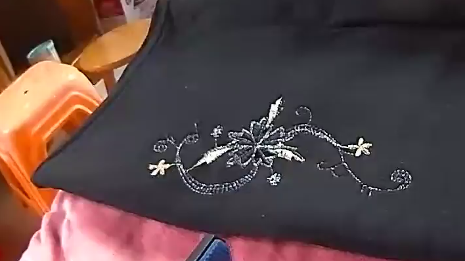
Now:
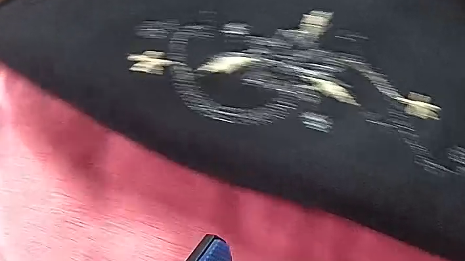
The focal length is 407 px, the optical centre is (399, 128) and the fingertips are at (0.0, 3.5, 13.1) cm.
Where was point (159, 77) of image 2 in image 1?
[170, 176]
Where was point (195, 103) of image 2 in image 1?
[196, 187]
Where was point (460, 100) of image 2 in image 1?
[397, 132]
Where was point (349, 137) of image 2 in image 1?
[303, 185]
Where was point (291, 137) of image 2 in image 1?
[261, 195]
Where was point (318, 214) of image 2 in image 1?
[285, 245]
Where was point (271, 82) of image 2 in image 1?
[245, 161]
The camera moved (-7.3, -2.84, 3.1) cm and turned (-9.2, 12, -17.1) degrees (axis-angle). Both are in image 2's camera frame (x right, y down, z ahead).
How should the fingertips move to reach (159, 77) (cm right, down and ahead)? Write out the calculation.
In image 1: (170, 176)
Lens distortion: too large to triangulate
Depth by eye ≈ 14.1 cm
Right of the camera ≈ -9.6 cm
Down from the camera ≈ -2.0 cm
Offset = (right, down, depth) - fingertips = (-9.6, -2.0, 14.1) - (0.0, 3.5, 13.1) = (-9.6, -5.5, 1.0) cm
Is that point where the fingertips would close? no
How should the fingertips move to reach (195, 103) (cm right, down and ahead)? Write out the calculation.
In image 1: (196, 187)
Lens distortion: too large to triangulate
Depth by eye ≈ 14.2 cm
Right of the camera ≈ -7.9 cm
Down from the camera ≈ -1.0 cm
Offset = (right, down, depth) - fingertips = (-7.9, -1.0, 14.2) - (0.0, 3.5, 13.1) = (-7.9, -4.5, 1.1) cm
Is that point where the fingertips would close? no
